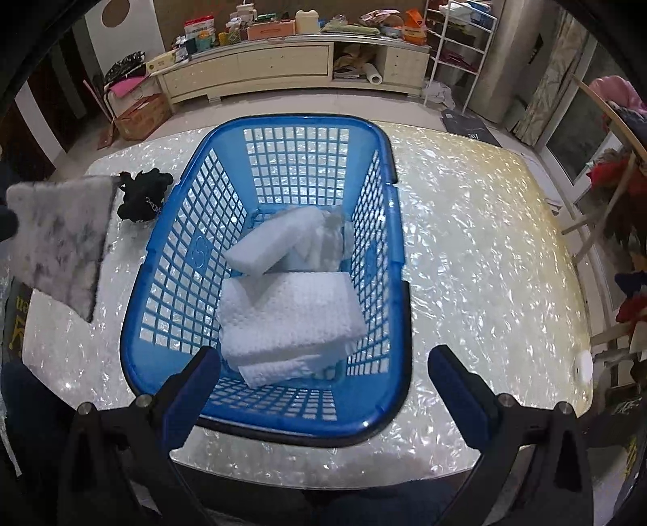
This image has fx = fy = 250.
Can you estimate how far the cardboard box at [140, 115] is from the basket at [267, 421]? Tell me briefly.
Around 181.8 cm, point to point.
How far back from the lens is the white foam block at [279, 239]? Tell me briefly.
Maybe 22.1 cm.
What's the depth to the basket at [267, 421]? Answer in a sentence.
It's roughly 10.9 cm from the lens.
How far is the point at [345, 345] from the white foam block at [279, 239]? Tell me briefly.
Roughly 11.0 cm in a straight line.
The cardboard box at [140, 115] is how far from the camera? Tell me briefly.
Maybe 99.4 cm.
